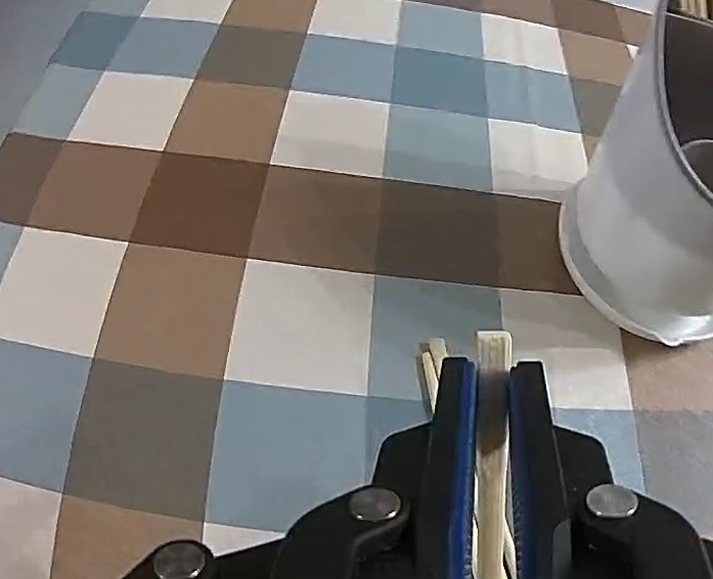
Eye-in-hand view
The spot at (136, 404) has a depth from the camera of 25.7 cm.
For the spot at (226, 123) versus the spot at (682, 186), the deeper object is the spot at (226, 123).
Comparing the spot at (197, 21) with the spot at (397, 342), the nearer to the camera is the spot at (397, 342).
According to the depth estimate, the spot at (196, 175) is 32.7 cm from the camera.
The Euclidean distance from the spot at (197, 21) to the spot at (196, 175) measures 14.4 cm.
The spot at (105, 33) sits 38.7 cm from the camera.
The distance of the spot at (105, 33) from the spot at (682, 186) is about 37.2 cm.
